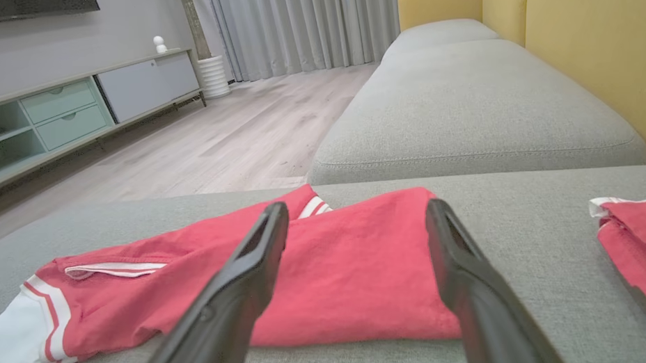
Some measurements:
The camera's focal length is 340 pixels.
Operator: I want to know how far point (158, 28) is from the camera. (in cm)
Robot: It's roughly 304.5 cm from the lens.
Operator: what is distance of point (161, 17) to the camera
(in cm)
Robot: 308.0 cm from the camera.
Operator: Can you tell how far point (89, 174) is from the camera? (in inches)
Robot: The depth is 78.7 in.
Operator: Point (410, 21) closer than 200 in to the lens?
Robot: yes
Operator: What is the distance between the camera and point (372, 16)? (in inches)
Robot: 131.6 in.
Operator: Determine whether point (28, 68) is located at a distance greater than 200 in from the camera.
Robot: no
